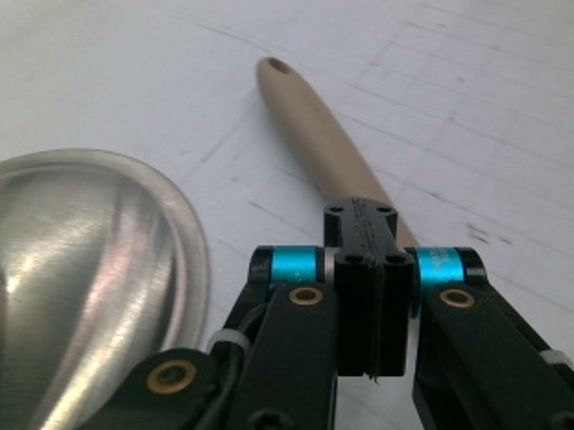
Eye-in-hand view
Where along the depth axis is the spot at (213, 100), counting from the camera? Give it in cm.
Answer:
19.6 cm
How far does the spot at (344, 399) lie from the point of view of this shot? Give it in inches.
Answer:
4.6 in
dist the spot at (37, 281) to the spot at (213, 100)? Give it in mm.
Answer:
106 mm
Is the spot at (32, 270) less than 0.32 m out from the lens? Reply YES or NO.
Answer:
YES
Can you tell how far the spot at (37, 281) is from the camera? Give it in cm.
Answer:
14.1 cm
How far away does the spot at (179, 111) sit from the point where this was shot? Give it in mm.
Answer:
195 mm
